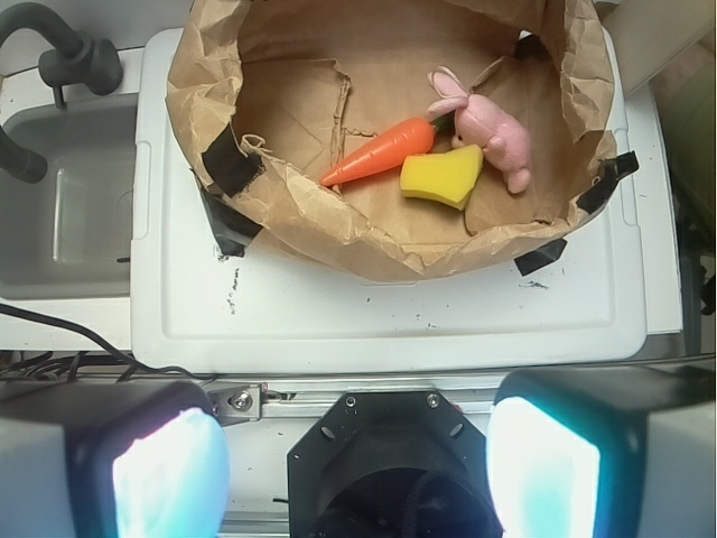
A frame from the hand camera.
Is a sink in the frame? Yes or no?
Yes.
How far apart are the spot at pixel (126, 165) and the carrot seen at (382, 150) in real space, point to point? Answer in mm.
226
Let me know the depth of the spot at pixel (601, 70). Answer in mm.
200
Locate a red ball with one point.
Not in this picture.
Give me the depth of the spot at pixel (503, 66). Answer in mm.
289
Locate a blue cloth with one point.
Not in frame.
